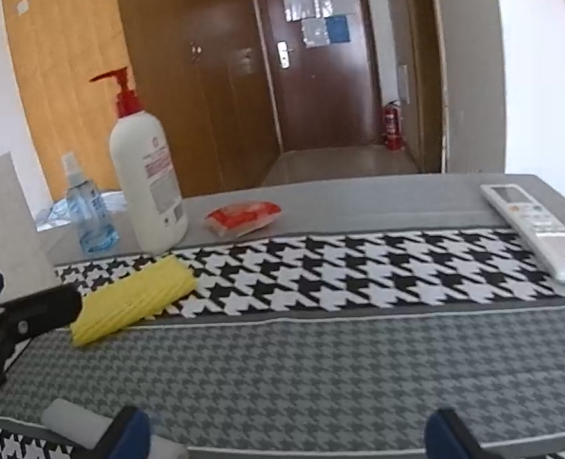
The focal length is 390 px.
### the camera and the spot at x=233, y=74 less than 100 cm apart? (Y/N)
N.

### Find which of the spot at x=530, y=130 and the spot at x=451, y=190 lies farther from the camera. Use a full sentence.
Measured from the camera, the farther of the spot at x=530, y=130 and the spot at x=451, y=190 is the spot at x=530, y=130.

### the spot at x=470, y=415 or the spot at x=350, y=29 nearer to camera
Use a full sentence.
When the spot at x=470, y=415 and the spot at x=350, y=29 are compared by distance to the camera, the closer is the spot at x=470, y=415.

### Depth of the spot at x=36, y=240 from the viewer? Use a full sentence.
Along the camera's viewing axis, the spot at x=36, y=240 is 30.2 cm out.

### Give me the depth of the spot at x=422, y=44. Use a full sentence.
The camera is separated from the spot at x=422, y=44 by 232.5 cm.

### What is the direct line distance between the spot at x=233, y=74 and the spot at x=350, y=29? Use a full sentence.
Measured point to point, the spot at x=233, y=74 and the spot at x=350, y=29 are 149.7 cm apart.

